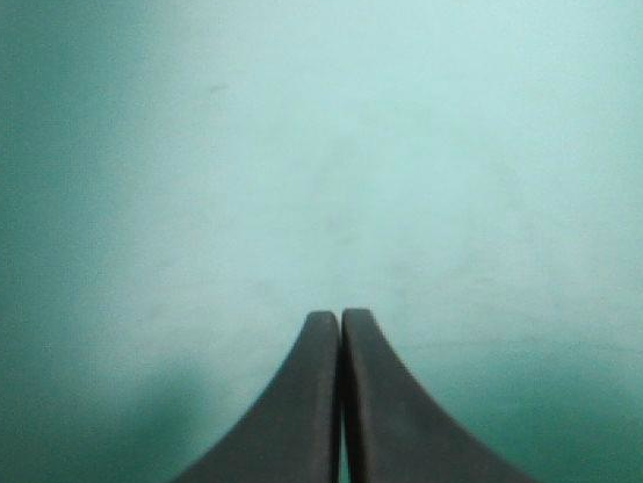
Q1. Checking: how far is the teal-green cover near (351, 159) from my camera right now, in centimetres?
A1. The estimated depth of the teal-green cover near (351, 159) from the camera is 22.7 centimetres.

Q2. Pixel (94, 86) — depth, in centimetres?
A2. Pixel (94, 86) has a depth from the camera of 19.3 centimetres.

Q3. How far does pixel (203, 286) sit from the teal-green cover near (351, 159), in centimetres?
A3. The distance from the teal-green cover near (351, 159) to pixel (203, 286) is 7.7 centimetres.

